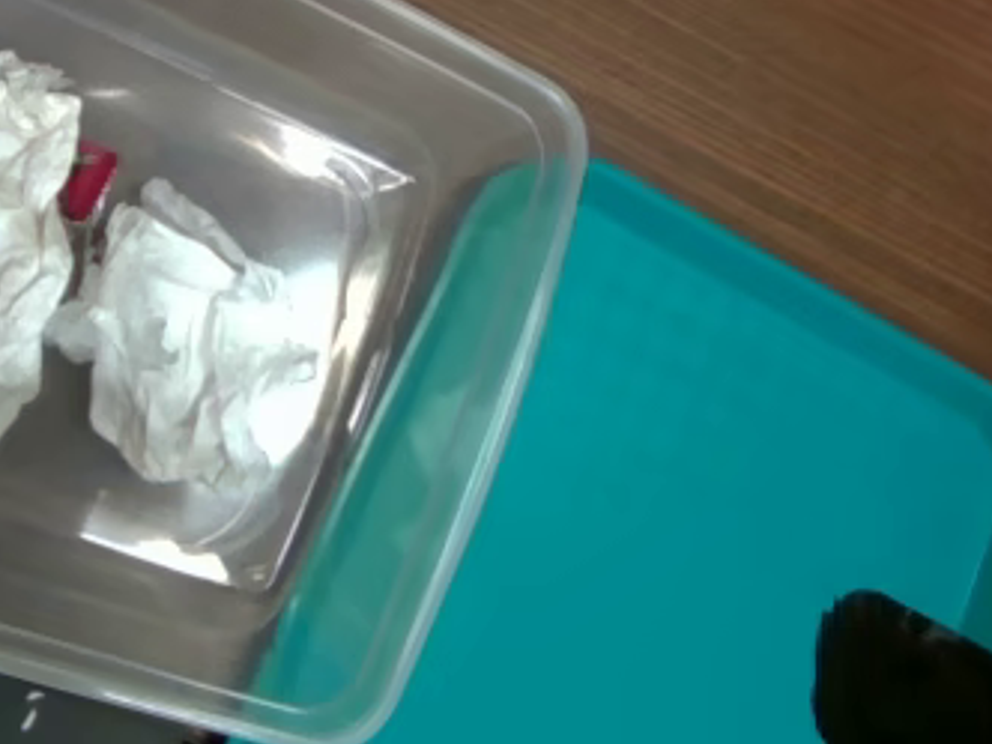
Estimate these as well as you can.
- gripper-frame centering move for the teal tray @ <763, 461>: right 17 centimeters, down 17 centimeters
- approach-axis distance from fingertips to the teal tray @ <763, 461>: 26 centimeters
